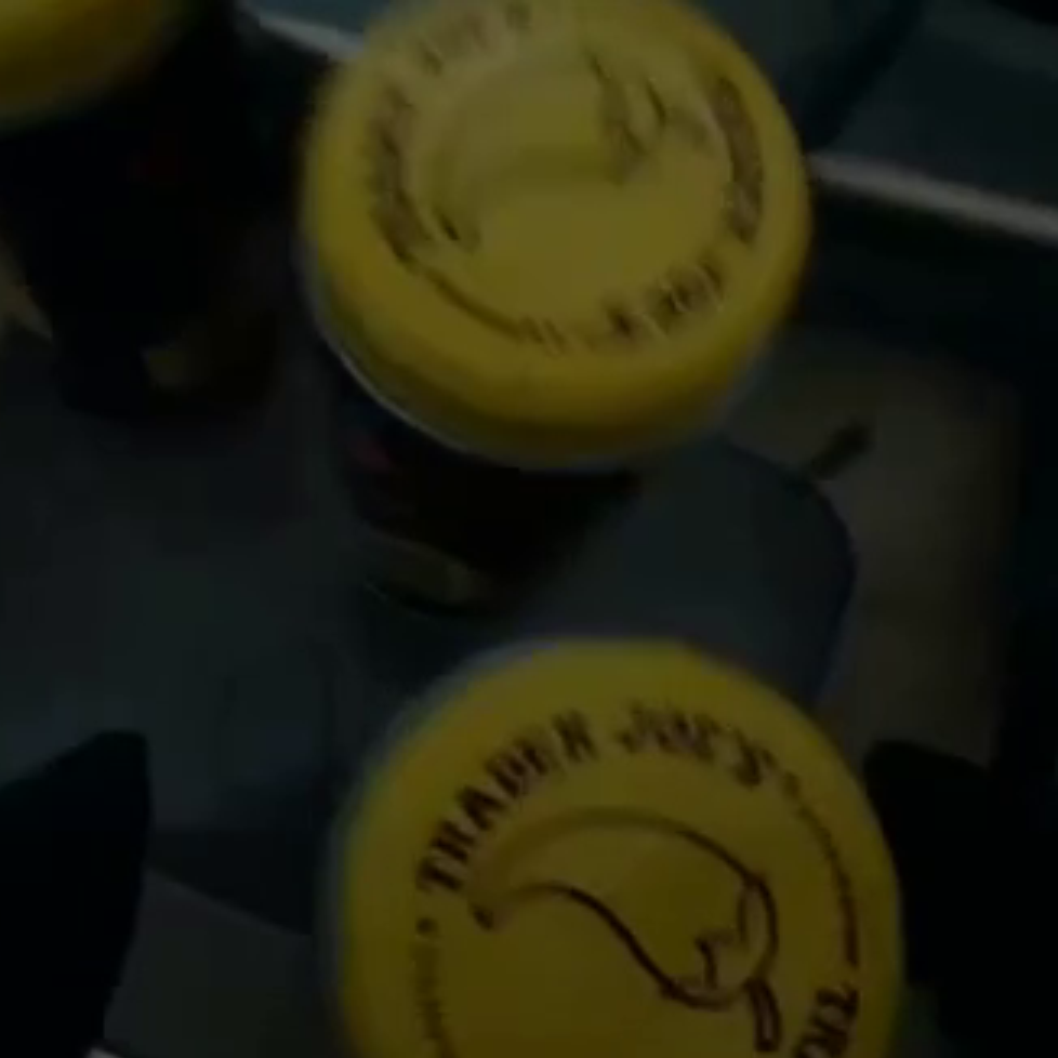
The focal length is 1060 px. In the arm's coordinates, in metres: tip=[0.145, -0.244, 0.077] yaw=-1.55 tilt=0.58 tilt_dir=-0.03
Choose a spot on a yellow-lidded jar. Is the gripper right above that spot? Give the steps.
Yellow-lidded jar: pixel (611, 894)
Spot straight below the gripper: (522, 766)
Error right in the image ≈ 0.004 m
Error up in the image ≈ -0.011 m
Image right, in the arm's axes = (cos(yaw), sin(yaw)) = (cos(-1.55), sin(-1.55)) = (0.021, -1.000)
Image up, in the arm's axes = (-sin(yaw), cos(yaw)) = (1.000, 0.021)
Move = error right × image right + error up × image up = 0.004 × (0.021, -1.000) + (-0.011) × (1.000, 0.021) = (-0.011, -0.004) m
New position = tip + move = (0.145, -0.244) + (-0.011, -0.004) = (0.134, -0.248) m
Length of the move = √((-0.011)² + (-0.004)²) = 0.012 m
Lined up (within 0.02 m)? 0.012 < 0.02, so yes
